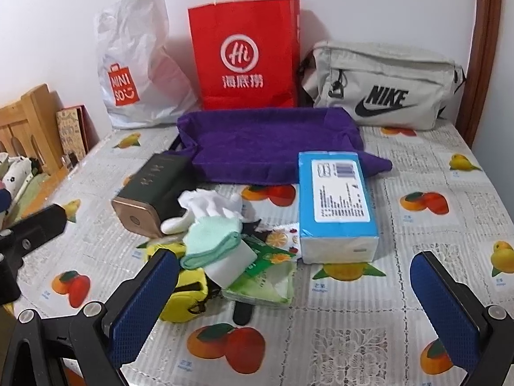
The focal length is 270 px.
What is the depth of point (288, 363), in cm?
22.2
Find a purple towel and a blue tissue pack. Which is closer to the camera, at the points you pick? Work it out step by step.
Purple towel: pixel (233, 146), depth ≈ 52.9 cm
Blue tissue pack: pixel (337, 219), depth ≈ 30.4 cm
Depths: 30.4 < 52.9
Closer to the camera: blue tissue pack
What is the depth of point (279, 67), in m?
0.559
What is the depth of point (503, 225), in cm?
35.2
